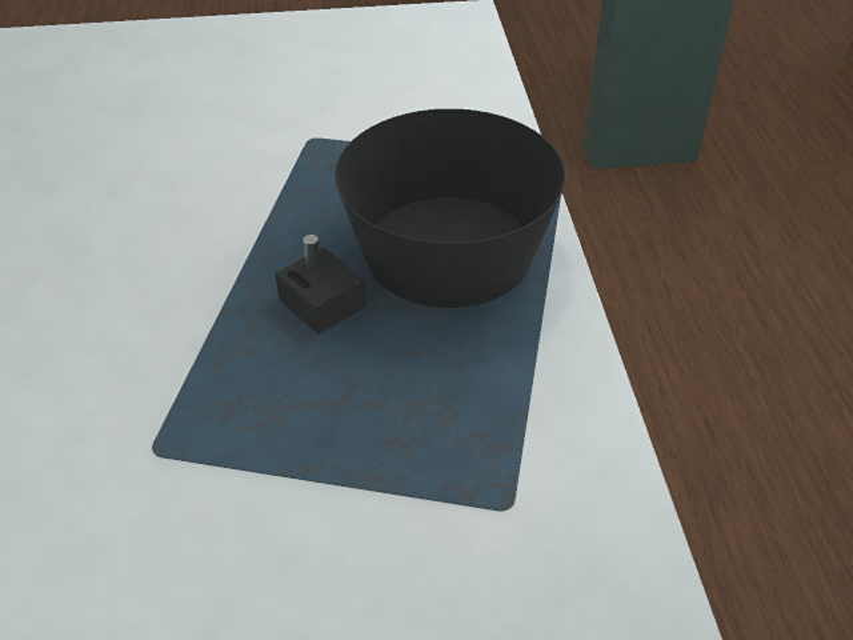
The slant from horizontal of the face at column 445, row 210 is 0 deg.
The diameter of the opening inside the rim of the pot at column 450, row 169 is 24.6 centimetres.
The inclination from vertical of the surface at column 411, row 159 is 14 deg.
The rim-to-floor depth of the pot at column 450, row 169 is 10.9 centimetres.
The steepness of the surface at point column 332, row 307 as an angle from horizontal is 89 deg.
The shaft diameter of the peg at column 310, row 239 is 1.6 centimetres.
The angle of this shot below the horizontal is 44 deg.
